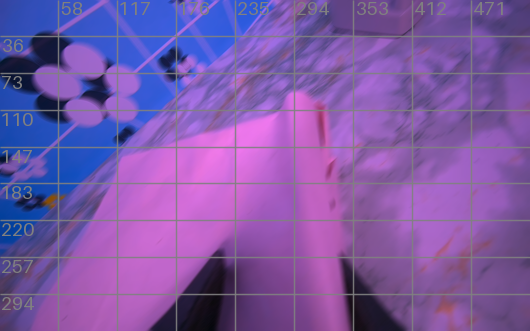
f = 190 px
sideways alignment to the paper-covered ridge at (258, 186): Left by 9 mm.
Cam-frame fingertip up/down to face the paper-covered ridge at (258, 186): Up.
